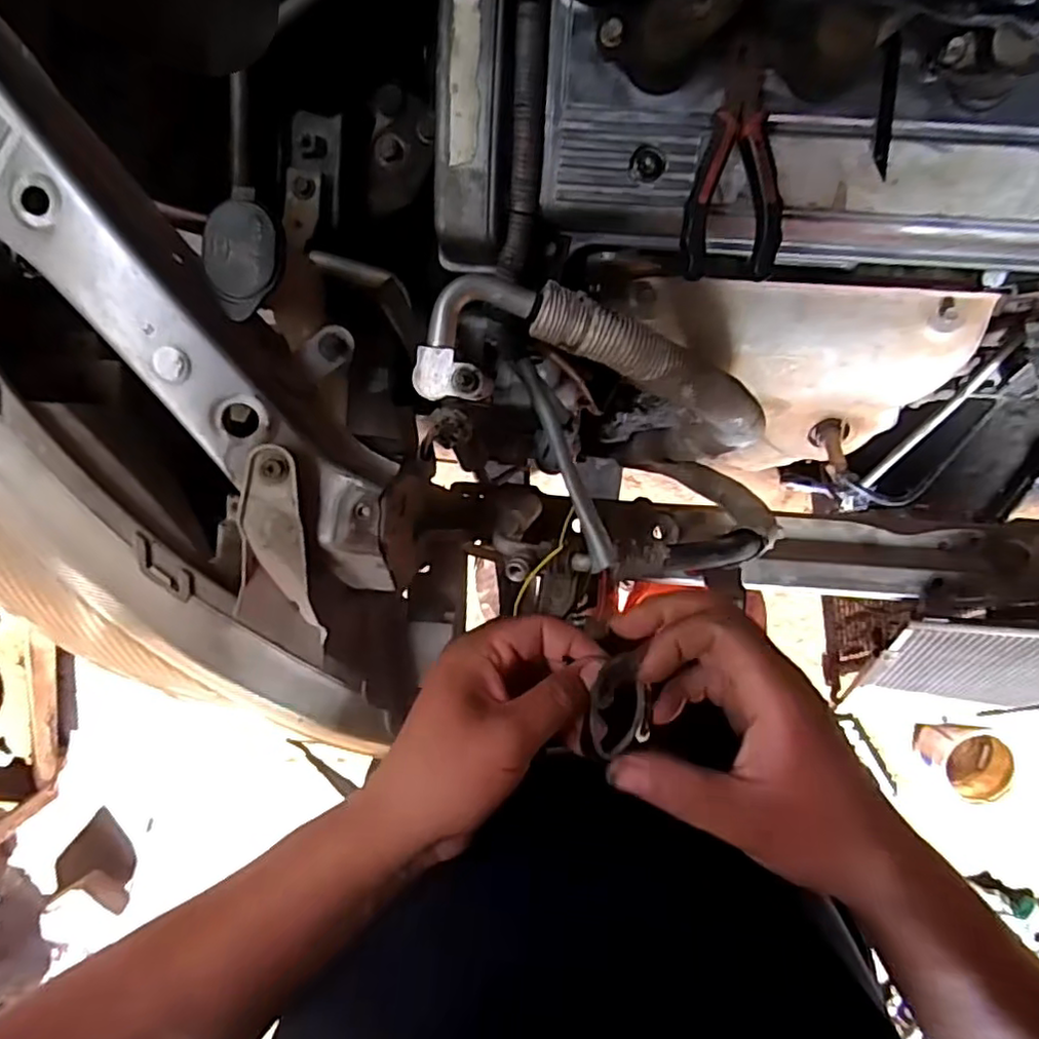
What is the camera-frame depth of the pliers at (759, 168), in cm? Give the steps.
Edges: (758, 47), (746, 263)
True span parallel to the image plane ~ 12.0 cm
Span in the image = sqrt((758 - 746)**2 + (263 - 47)**2) = 216 px
Focal length ~ 670 px
Depth = focal length * true span / span in the image = 670 * 12.0 / 216 = 37.2 cm
